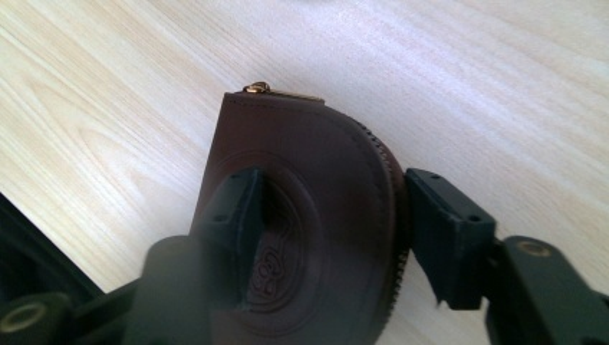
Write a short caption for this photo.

Dark brown zippered pouch between black gripper jaws

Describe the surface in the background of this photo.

It is a pale surface with a light wood-grain pattern.

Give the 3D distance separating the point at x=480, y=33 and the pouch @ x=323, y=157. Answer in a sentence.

The distance separating the point at x=480, y=33 and the pouch @ x=323, y=157 is roughly 3.3 inches.

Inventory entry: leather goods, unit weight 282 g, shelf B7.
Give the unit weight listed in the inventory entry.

The listed unit weight is 282 g.

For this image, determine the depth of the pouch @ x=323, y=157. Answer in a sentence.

From where the picture was taken, the pouch @ x=323, y=157 is about 3.5 inches away.

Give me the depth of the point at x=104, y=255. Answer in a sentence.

In camera coordinates, the point at x=104, y=255 has a depth of 6.9 inches.

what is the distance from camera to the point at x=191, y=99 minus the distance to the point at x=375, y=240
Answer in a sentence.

The front-to-back separation from the point at x=375, y=240 back to the point at x=191, y=99 is 2.7 inches.

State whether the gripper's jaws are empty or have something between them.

Something is between them

